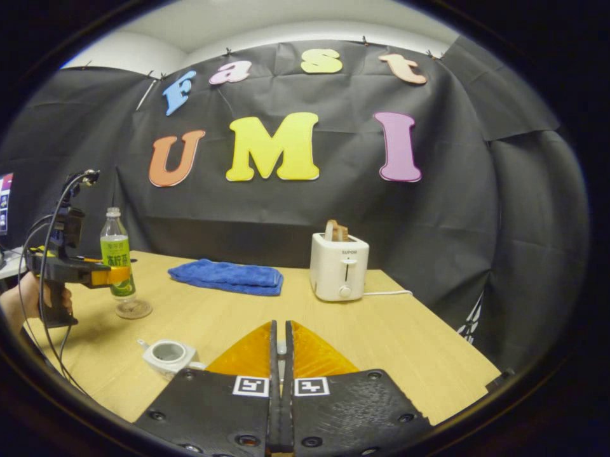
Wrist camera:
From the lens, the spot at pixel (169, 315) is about 32.5 cm away.
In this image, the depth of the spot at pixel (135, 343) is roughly 19.8 cm.
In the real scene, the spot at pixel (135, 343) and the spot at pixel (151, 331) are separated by 5.3 cm, point to point.
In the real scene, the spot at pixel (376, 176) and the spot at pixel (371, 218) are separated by 16.7 cm, point to point.
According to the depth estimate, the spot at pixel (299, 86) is 68.1 cm from the camera.
